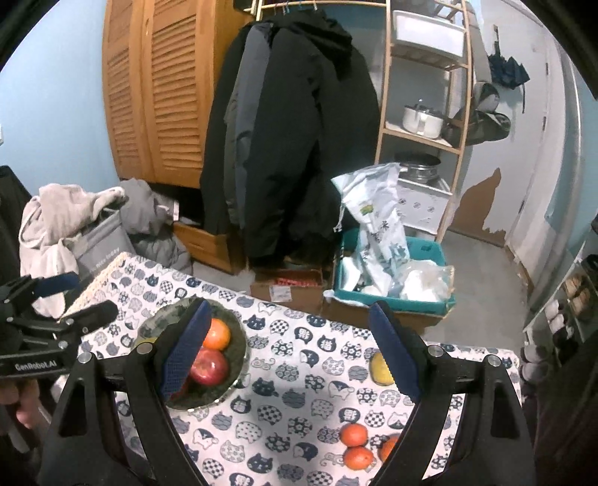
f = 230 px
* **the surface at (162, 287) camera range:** 0.52m.
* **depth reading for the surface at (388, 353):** 0.09m.
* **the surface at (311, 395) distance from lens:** 0.34m.
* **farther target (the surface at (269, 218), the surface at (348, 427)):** The surface at (269, 218).
